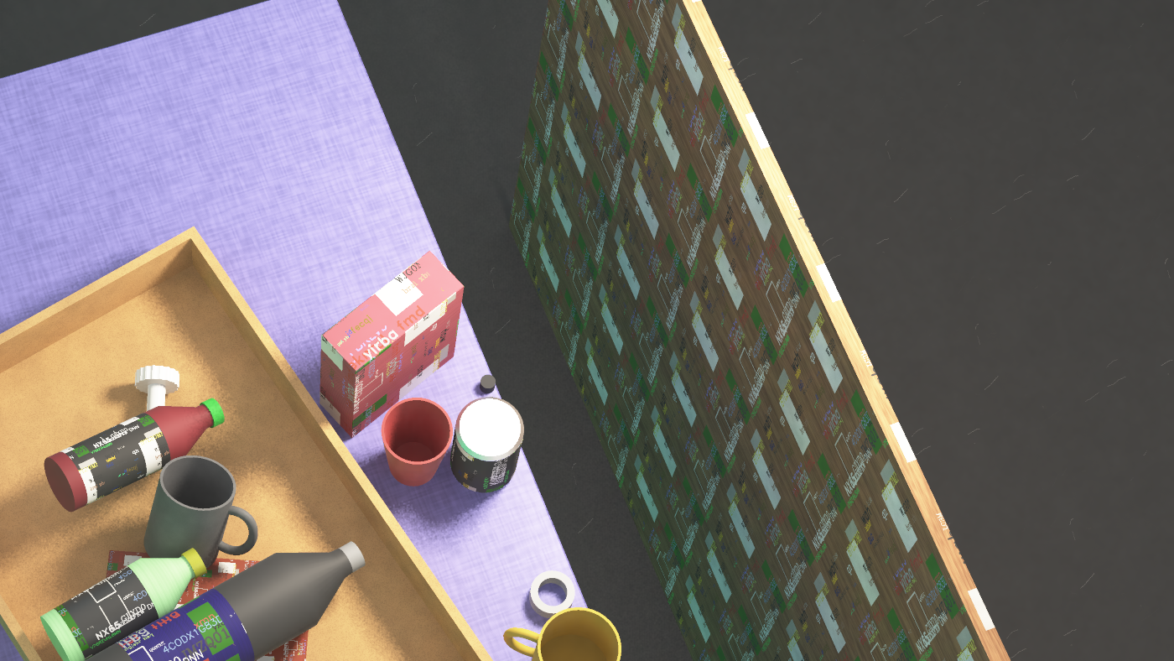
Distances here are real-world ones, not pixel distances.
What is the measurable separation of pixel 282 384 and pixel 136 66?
45.0 cm

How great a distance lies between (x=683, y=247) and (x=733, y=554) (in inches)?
18.11

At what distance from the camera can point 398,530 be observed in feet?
9.080

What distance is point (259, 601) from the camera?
2683 millimetres

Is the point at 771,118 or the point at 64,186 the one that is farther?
the point at 771,118

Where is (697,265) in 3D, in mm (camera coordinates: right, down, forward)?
(133, -78, 3134)

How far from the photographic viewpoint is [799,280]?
279.2 cm

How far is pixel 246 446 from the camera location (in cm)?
286.3

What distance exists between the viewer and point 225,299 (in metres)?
2.885

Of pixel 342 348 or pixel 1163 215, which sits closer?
pixel 342 348

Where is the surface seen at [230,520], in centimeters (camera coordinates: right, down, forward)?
(-38.9, 20.7, 282.8)

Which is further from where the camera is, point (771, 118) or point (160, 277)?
point (771, 118)

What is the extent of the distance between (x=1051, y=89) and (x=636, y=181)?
3.916 feet

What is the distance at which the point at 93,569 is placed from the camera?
2790mm

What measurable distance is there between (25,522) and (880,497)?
36.20 inches

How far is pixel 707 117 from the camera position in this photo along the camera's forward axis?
291.6 cm

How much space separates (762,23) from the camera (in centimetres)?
421.3
